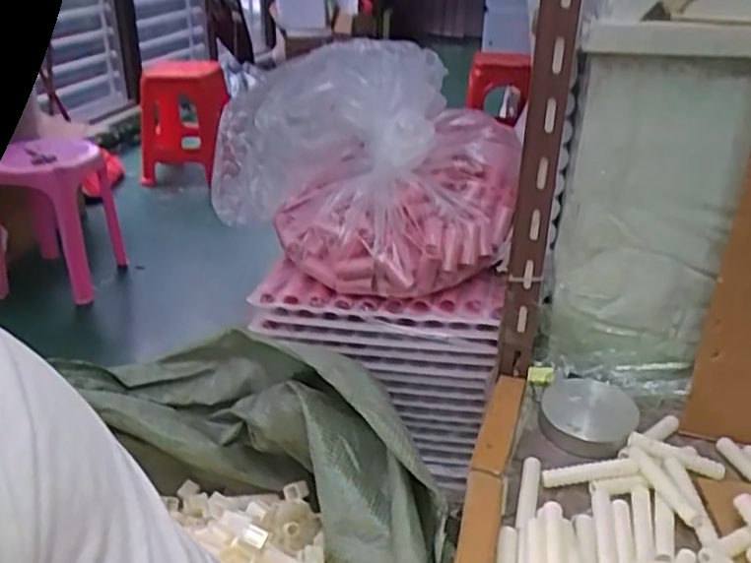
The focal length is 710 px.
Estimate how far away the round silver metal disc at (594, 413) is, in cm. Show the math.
Edge pixels: (538, 418), (639, 418)
True size ≈ 9.4 cm
Apparent size = 639 − 538 = 101 px
Depth = focal length × true size / apparent size = 710 × 9.4 / 101 = 66.1 cm
